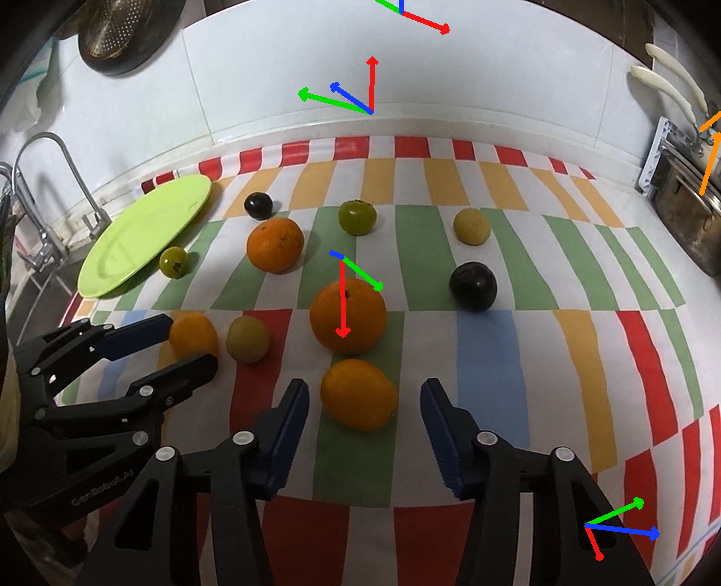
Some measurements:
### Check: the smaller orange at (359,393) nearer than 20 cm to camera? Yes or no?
Yes.

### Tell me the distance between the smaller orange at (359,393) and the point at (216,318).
12.2 cm.

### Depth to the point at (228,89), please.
24.7 cm.

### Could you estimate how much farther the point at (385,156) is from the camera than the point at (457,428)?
22.1 cm.

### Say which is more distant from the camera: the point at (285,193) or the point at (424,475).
The point at (285,193).

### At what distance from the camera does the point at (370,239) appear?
20.9 cm.

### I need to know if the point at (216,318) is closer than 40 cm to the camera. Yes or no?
Yes.

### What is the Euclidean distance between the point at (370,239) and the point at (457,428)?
16.1 cm.

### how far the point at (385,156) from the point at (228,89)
23.8 cm.

